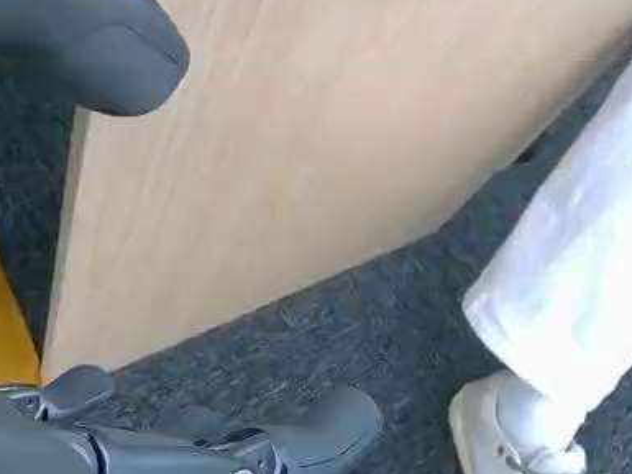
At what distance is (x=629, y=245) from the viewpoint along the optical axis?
2.250 ft

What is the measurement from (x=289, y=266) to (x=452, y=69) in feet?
0.98

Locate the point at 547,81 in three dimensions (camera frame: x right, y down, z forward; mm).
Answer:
(210, -145, 702)

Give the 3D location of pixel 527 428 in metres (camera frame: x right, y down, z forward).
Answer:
(0.211, 0.196, 0.774)

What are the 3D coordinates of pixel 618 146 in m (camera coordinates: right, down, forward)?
(0.261, -0.080, 0.678)

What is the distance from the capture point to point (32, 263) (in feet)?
2.50

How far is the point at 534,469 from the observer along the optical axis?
760 millimetres

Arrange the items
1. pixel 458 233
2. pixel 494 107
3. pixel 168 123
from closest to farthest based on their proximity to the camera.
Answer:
pixel 168 123 < pixel 494 107 < pixel 458 233

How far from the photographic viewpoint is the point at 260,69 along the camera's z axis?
0.40 metres

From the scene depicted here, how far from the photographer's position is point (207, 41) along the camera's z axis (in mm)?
347

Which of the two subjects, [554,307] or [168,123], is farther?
[554,307]

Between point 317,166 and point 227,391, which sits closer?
point 317,166

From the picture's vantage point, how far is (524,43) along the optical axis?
59.0 cm

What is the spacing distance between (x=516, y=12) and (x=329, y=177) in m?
0.19

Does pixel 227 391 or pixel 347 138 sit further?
pixel 227 391

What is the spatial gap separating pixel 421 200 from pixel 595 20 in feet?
0.89

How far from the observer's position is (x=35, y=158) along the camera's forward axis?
0.83m

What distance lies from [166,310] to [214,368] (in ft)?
0.46

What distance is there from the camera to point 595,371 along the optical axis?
736 mm

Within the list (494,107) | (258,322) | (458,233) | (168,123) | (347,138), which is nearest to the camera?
(168,123)

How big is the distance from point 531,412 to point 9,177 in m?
0.63

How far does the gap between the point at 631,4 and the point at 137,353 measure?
1.829 feet

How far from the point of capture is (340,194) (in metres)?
0.66
